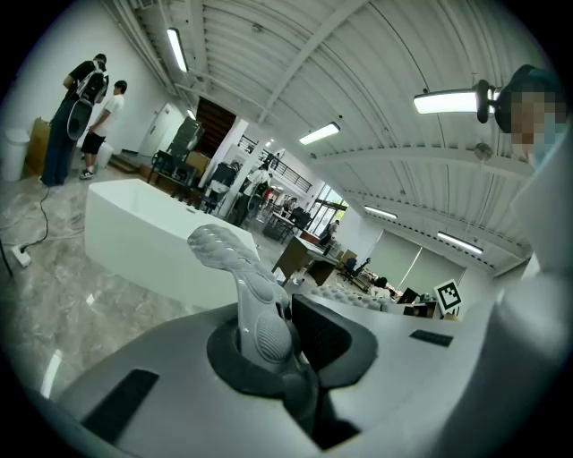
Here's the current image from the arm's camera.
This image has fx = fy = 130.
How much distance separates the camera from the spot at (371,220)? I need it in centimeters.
491.2 cm
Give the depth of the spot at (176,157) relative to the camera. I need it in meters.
2.375 m
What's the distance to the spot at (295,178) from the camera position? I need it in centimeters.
519.4 cm
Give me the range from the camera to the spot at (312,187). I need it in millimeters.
5164 mm
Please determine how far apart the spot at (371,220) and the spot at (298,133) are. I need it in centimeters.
417.7 cm
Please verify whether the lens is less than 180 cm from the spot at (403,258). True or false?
false
